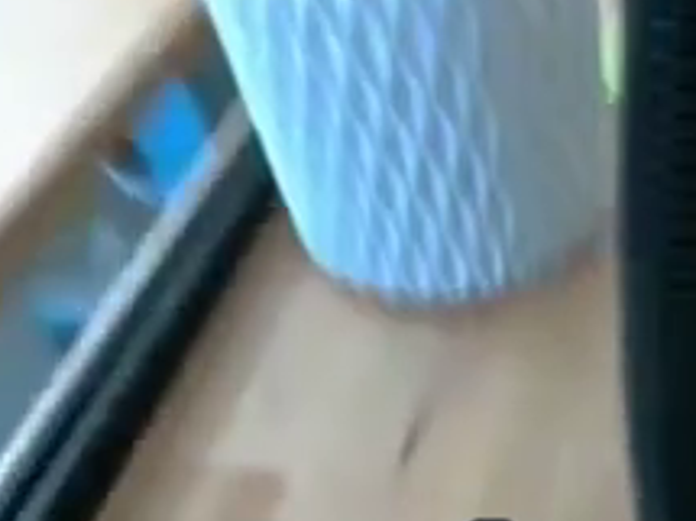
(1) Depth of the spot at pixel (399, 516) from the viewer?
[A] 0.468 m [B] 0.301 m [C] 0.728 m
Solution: [B]
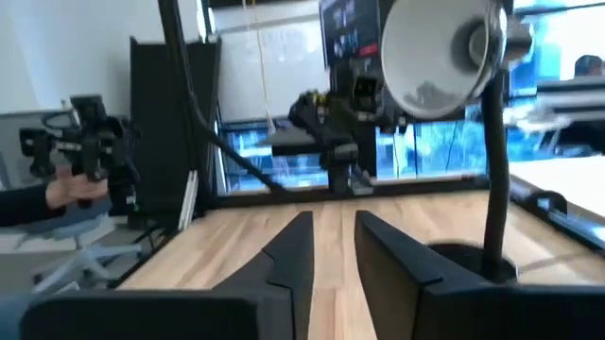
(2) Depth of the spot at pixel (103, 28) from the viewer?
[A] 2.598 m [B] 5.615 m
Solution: [A]
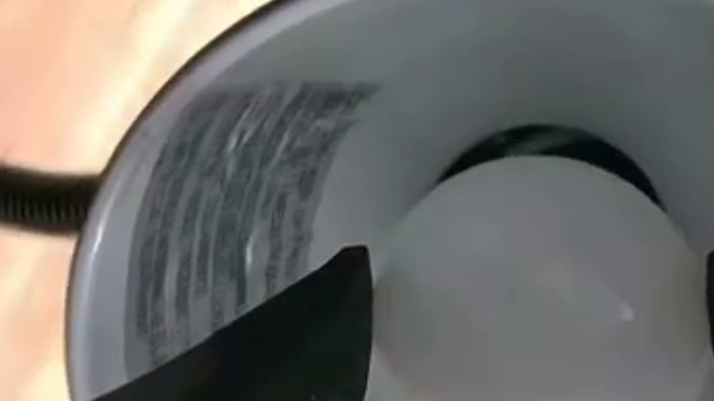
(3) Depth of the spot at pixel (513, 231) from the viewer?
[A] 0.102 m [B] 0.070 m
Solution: [A]
